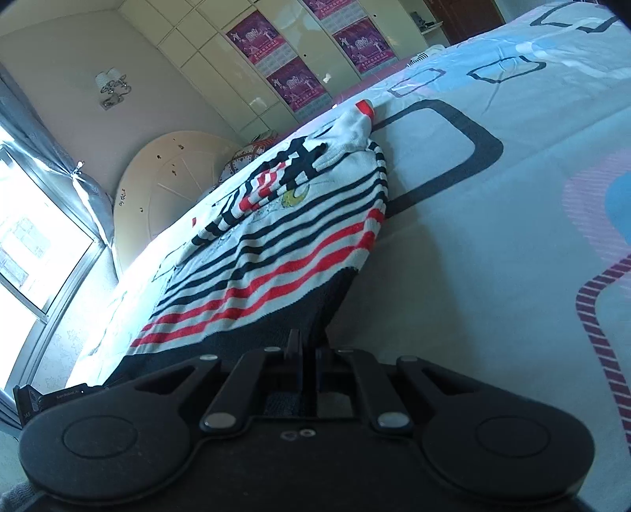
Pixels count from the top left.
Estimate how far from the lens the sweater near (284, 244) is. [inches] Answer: 13.3 inches
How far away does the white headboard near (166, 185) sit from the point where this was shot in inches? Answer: 68.3 inches
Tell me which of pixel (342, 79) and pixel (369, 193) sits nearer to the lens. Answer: pixel (369, 193)
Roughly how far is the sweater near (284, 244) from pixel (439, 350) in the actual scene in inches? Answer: 8.8 inches
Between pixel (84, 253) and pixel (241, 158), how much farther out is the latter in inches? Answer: 32.8 inches
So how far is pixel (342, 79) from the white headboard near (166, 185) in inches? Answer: 73.6 inches
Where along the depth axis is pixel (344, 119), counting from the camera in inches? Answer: 18.3 inches
